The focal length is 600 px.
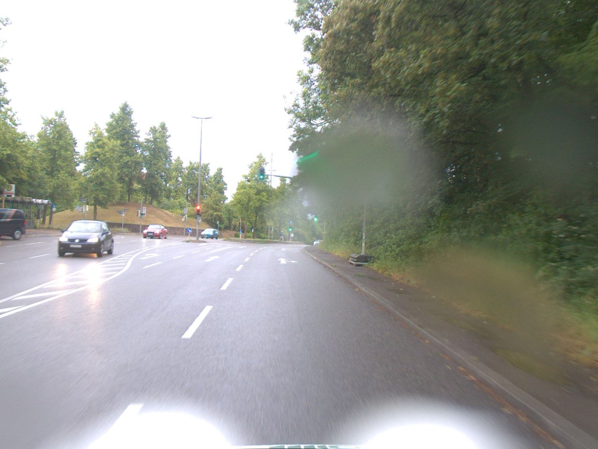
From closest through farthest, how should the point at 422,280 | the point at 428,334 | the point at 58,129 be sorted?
1. the point at 428,334
2. the point at 422,280
3. the point at 58,129

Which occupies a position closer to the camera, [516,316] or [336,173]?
[516,316]

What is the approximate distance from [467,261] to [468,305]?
3.86 metres

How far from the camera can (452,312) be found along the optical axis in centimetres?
1018

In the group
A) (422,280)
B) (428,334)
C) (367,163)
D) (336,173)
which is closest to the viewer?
(428,334)

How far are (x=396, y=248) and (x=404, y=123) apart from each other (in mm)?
6177

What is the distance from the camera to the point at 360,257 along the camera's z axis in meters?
22.5

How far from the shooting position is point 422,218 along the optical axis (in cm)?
1841

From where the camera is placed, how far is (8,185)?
4330 centimetres

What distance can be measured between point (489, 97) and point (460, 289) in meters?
6.03

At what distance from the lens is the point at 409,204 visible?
17.2 m

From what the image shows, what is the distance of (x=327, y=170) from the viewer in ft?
148

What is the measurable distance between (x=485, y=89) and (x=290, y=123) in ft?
25.6

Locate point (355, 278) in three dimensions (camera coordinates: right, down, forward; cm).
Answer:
(148, 136, 1587)

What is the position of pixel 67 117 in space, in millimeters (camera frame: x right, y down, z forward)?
(-26818, -11761, 69258)

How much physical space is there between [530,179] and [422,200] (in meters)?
4.37

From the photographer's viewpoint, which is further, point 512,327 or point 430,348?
point 512,327

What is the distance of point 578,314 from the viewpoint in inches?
325

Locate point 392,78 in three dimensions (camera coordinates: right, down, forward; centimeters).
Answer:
(151, -225, 977)

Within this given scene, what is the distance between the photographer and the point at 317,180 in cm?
4469

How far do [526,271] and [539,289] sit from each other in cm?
138

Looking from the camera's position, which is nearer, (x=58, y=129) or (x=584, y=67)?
(x=584, y=67)

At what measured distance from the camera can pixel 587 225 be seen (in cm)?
933
